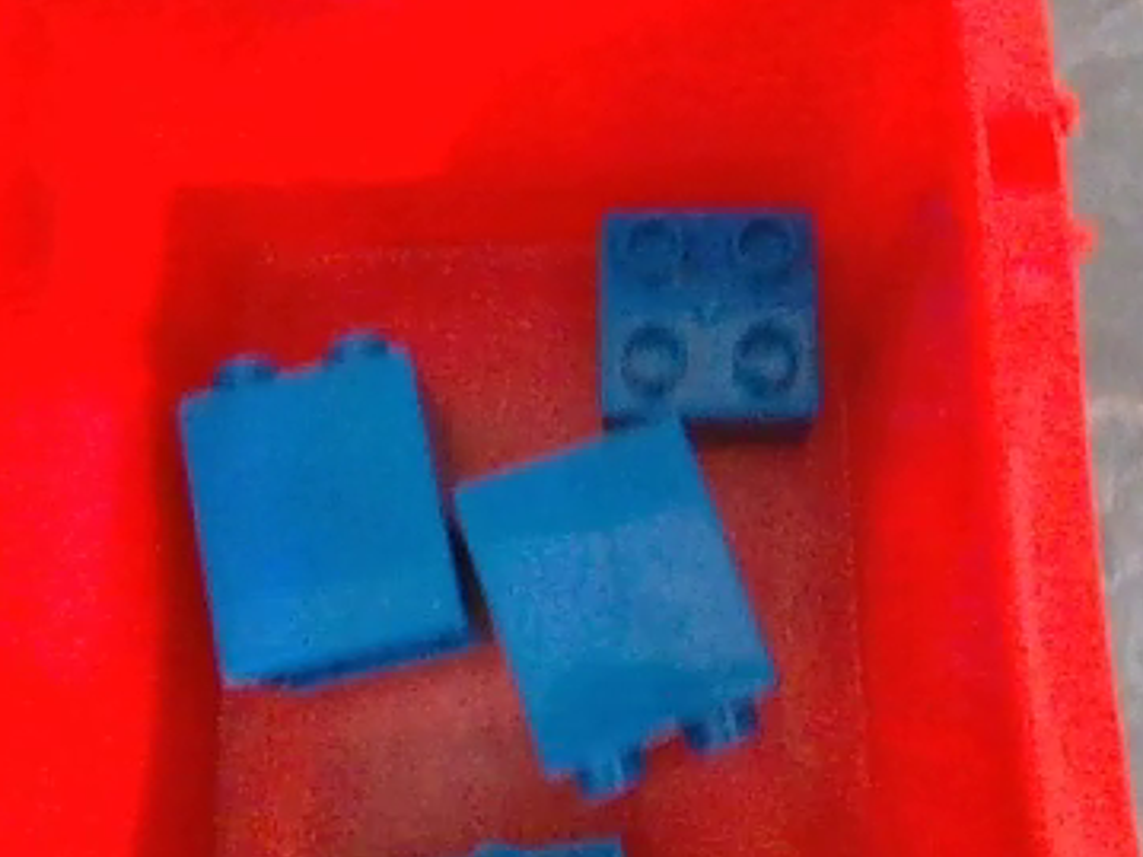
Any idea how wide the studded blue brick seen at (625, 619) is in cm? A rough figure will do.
3
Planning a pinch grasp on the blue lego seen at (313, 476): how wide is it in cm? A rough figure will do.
3
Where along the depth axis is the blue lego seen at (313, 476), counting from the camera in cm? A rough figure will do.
16
